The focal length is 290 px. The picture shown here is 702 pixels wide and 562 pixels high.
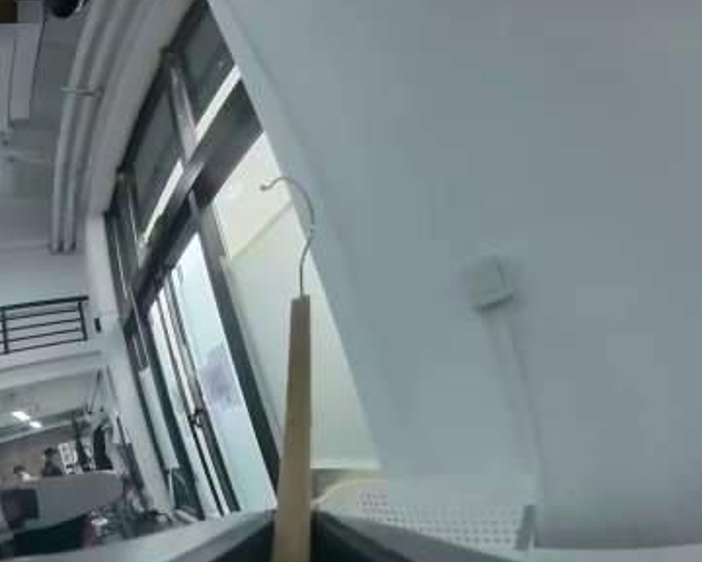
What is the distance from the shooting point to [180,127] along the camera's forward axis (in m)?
2.049

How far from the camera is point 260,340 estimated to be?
159.1cm

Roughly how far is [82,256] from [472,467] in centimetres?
646.0

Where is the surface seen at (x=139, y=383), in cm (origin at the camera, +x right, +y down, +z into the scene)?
(-277.7, 121.6, 308.5)

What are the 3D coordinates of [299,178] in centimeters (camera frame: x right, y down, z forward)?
(-14.2, -30.2, 87.1)

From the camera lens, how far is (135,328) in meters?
3.033

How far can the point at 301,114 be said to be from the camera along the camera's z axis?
881 millimetres

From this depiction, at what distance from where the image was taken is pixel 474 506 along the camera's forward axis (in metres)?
0.361

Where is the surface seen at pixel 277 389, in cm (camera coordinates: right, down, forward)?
(-39.7, 58.7, 150.6)

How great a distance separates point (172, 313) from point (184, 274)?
374mm

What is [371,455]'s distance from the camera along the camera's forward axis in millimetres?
1135

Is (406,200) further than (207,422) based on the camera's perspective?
No

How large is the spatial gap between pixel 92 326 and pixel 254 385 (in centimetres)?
436.2

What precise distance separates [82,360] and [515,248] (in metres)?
5.557

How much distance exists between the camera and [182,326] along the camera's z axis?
2.123 m

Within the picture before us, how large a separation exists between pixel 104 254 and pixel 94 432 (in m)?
2.642

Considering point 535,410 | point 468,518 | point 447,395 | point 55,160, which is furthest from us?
point 55,160

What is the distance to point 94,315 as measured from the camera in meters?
3.427

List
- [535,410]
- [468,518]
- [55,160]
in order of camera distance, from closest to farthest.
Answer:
[468,518]
[535,410]
[55,160]

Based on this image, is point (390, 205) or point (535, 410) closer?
point (535, 410)

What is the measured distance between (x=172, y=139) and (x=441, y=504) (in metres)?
3.194

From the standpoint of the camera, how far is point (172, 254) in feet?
7.102

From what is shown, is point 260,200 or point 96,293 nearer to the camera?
point 260,200
